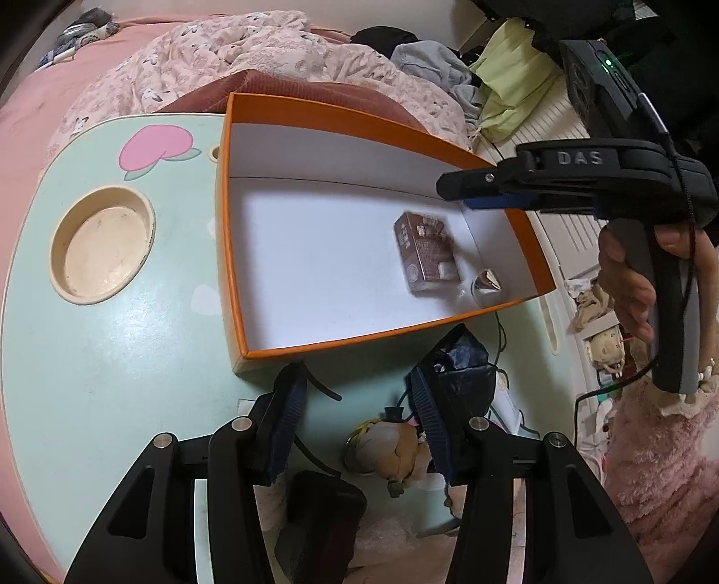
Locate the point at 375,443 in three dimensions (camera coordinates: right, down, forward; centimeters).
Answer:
(0.8, 6.7, 11.7)

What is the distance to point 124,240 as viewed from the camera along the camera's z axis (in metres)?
0.107

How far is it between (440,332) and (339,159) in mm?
139

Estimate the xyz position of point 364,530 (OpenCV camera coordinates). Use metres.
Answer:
(0.004, 0.128, 0.115)

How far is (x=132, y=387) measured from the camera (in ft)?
0.293

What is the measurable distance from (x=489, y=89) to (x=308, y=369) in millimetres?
1072

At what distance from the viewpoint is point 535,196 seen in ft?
0.498

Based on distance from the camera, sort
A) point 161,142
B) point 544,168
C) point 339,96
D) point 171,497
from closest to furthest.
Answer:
1. point 171,497
2. point 544,168
3. point 161,142
4. point 339,96

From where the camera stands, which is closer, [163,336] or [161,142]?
[163,336]

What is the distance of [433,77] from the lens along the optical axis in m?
0.761

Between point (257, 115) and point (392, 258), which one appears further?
point (392, 258)

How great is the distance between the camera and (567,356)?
11.93 inches

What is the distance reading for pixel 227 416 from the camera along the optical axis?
0.108 m

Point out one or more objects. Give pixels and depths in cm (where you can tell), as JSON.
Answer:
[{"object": "tabletop", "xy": [113, 360]}, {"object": "orange box", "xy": [315, 119], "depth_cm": 13.2}, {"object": "brown card pack", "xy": [427, 254], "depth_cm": 18.6}, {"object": "doll", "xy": [396, 452], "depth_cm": 11.3}, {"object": "silver cone", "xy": [486, 283], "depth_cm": 20.8}, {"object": "black bag", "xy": [463, 373], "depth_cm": 13.6}]

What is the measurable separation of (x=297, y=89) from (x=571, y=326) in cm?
79.2

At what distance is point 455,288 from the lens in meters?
0.211

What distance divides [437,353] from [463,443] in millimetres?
73

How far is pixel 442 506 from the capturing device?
5.56 inches
